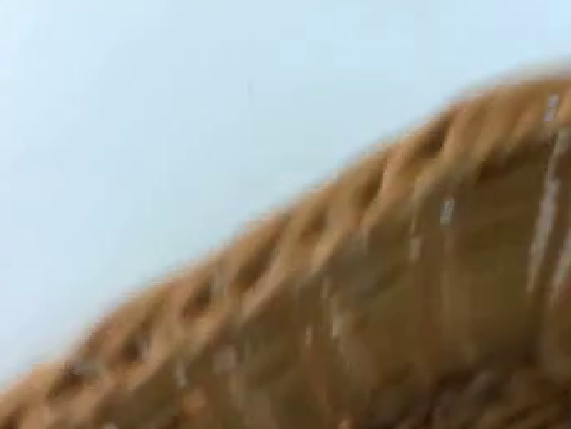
If I'm looking through this camera, how far away is the surface at (x=335, y=203) (cm)? Roughly is fine. Don't use digits.
Eighteen centimetres

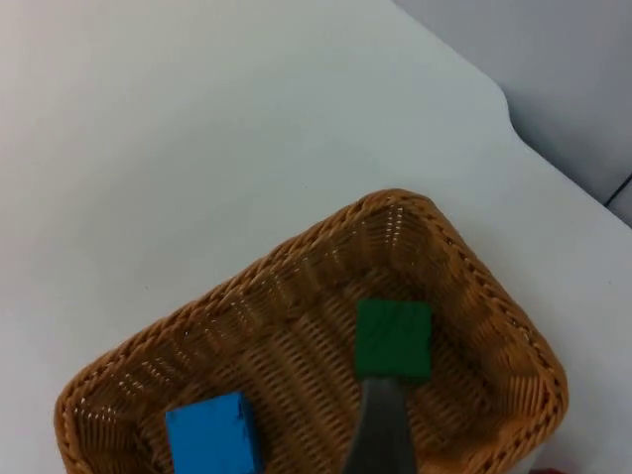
If I'm looking through this camera, how far away is the surface at (x=71, y=132) (cm)? Roughly is fine. Don't use digits.
Fifty-five centimetres

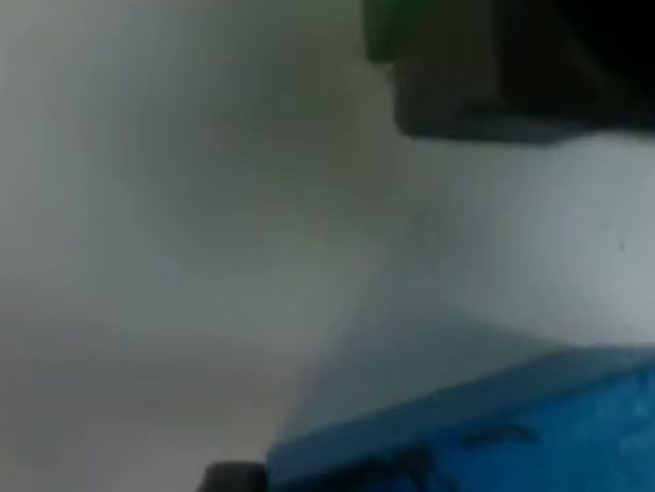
If I'm looking through this camera, how far away is the surface at (x=258, y=196) (cm)? Roughly is fine. Don't use digits.
Seventeen centimetres

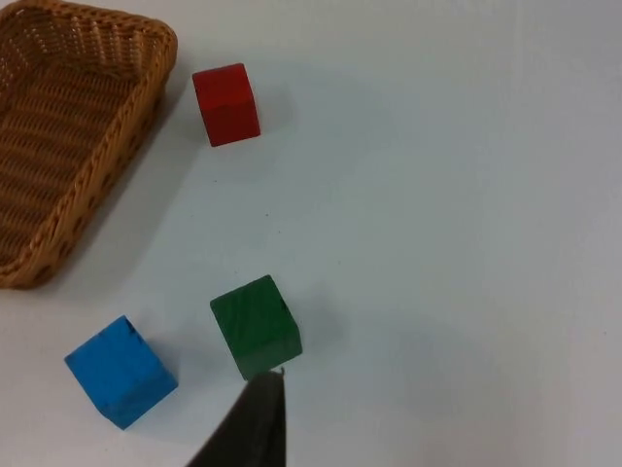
If I'm looking through this camera, how far away is the red cube @ (x=224, y=104) (cm)? Roughly is fine. Don't use digits.
Fifty-two centimetres

